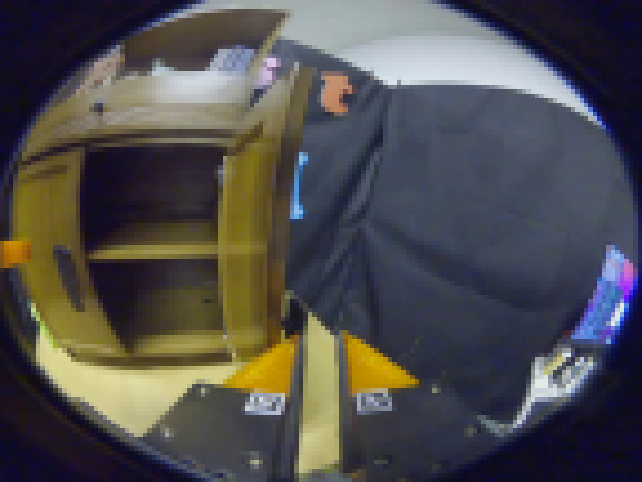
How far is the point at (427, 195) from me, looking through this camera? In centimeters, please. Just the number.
70.5
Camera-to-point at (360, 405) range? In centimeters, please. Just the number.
6.0
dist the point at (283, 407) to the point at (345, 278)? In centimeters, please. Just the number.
89.9
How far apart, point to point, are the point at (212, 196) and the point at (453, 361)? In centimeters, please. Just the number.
104.8
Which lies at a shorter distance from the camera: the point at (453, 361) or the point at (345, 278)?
point at (453, 361)
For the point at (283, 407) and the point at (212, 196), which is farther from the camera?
point at (212, 196)
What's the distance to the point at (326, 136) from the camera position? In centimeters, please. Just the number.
80.1
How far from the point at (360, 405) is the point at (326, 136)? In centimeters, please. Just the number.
93.1
